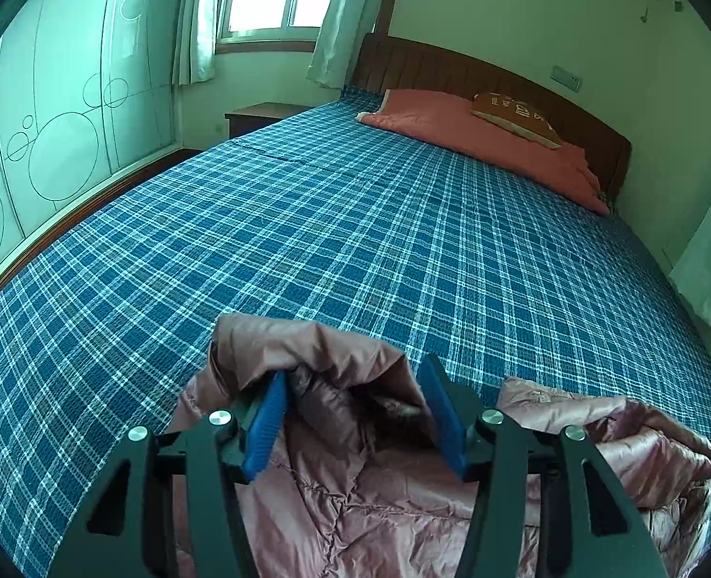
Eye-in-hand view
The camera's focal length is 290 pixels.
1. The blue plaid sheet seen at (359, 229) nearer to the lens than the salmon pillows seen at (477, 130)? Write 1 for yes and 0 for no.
1
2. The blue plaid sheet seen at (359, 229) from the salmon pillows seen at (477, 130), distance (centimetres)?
About 86.9 centimetres, straight-line.
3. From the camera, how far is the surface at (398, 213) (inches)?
It's 17.3 inches away.
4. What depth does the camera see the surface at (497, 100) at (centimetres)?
Estimated at 96.8 centimetres.
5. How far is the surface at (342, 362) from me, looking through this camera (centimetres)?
Roughly 11.1 centimetres from the viewpoint.
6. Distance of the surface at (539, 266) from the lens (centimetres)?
Approximately 41.8 centimetres.
